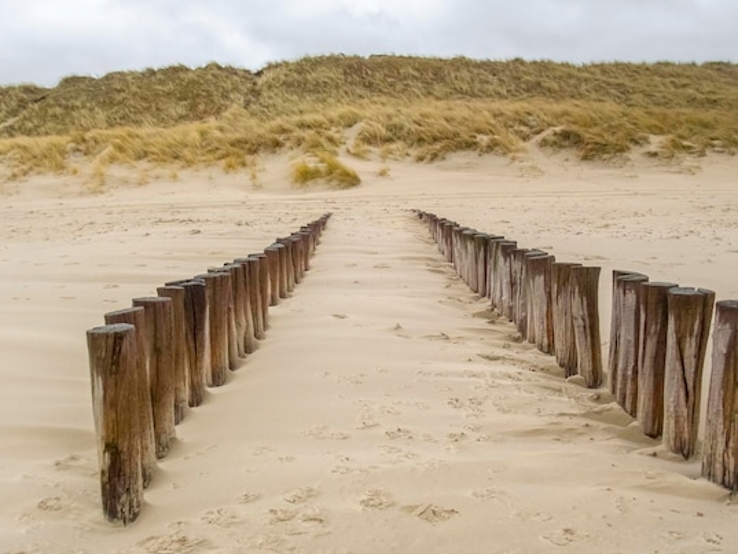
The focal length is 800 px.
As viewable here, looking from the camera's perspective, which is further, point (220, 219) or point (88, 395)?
point (220, 219)

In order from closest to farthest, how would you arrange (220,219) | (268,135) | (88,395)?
1. (88,395)
2. (220,219)
3. (268,135)

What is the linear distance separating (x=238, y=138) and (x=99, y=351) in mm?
23394

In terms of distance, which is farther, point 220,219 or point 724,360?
point 220,219

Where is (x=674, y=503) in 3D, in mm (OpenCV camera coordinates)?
(944, 701, 2458)

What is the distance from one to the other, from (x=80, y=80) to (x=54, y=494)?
41526mm

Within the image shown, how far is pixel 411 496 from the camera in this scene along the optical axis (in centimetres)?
249

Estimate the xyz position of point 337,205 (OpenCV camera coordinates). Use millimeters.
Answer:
(-687, -1556, 17579)

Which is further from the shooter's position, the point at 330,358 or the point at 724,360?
the point at 330,358

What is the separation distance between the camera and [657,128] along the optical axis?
2538cm

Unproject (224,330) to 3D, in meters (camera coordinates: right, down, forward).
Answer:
(-0.71, 0.26, 3.96)

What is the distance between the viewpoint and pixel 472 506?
7.91 ft

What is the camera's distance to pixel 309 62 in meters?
39.8

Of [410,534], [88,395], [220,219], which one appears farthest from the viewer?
[220,219]

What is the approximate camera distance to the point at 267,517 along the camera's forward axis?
2.38 metres

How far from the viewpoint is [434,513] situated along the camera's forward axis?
2375 millimetres

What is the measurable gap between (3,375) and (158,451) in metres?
1.32

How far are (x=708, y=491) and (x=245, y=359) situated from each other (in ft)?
8.33

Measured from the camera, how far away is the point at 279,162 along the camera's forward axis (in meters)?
23.7

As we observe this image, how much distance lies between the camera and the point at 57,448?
3011 mm

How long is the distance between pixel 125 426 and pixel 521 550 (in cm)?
122

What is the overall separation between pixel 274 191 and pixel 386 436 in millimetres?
18263

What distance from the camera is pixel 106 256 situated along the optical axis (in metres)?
8.35
